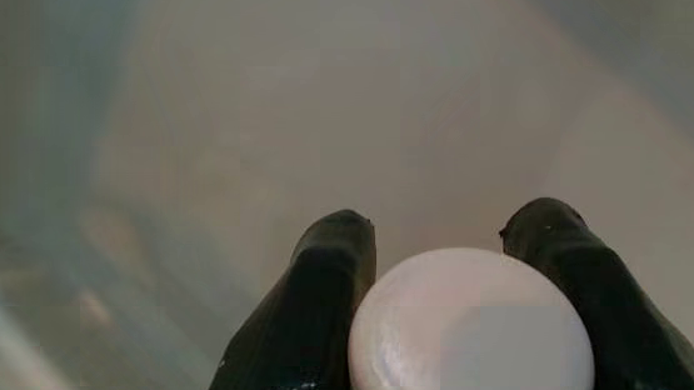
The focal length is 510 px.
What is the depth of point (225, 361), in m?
0.063
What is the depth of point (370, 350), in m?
0.060
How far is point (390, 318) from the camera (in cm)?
6.2
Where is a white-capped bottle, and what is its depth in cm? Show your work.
Position in the image: (470, 364)
Endpoints: (350, 376), (593, 376)
Apparent size = 593 - 350 = 243 px
Real size ≈ 2.9 cm
Distance from the camera = focal length * real size / apparent size = 510 * 2.9 / 243 = 6.1 cm
